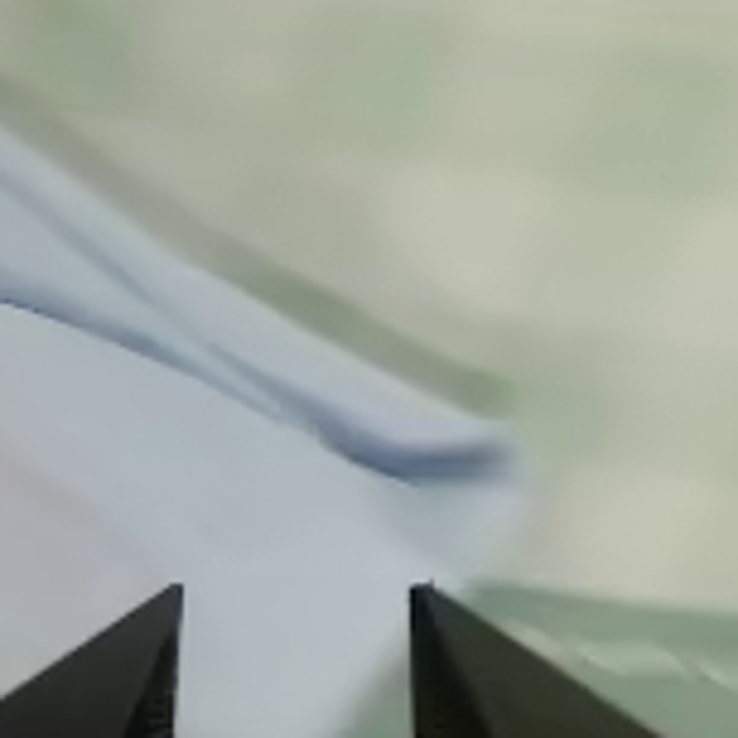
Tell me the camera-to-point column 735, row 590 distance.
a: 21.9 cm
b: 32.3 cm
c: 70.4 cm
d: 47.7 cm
b
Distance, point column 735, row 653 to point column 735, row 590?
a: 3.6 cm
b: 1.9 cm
b
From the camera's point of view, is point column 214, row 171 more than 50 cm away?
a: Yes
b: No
b
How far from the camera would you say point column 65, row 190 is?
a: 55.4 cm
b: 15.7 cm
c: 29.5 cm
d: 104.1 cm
c
